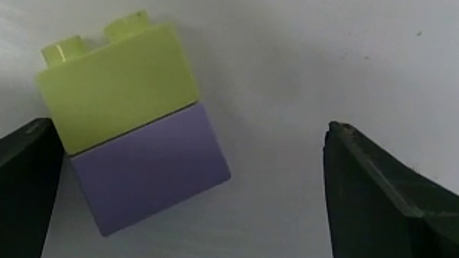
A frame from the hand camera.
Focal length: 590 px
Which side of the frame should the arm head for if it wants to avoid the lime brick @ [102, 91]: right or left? Right
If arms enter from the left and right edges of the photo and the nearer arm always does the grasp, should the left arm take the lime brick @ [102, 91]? Yes
